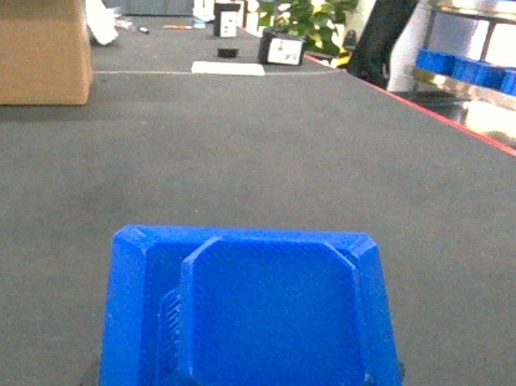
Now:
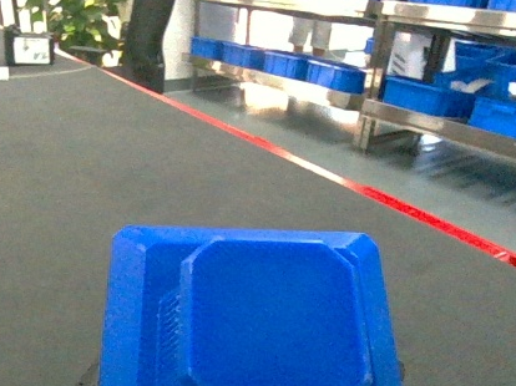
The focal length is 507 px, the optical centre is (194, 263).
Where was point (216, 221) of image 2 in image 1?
[491, 223]
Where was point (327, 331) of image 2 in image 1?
on the gripper
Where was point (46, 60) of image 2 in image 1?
[296, 61]
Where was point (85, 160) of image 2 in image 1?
[350, 152]
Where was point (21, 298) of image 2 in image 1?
hidden
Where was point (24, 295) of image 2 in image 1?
hidden
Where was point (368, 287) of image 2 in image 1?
on the gripper
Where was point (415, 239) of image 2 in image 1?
out of view
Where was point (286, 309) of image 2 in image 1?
on the gripper
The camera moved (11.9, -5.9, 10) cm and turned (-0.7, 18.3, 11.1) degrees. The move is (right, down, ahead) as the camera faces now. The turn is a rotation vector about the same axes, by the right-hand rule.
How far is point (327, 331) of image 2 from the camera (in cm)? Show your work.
In image 1: it moves with the camera, so can't triangulate
Depth ≈ 6.6 cm
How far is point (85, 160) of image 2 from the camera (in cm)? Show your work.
In image 1: (350, 152)
Lens distortion: small
Without the rotation = (350, 152) rotated by (0.7, -18.3, -11.1) degrees = (161, 138)
Shift in x = 161 − 85 = 76 px
Pixels from centre = 161 − 194 = -33 px
Depth = (focal length × move right − pixels from centre × move ahead) ÷ shift = (507 × 11.9 − (-33) × 10) ÷ 76 = (6033.3 − (-330)) ÷ 76 = 6363.3 ÷ 76 = 83.7 cm
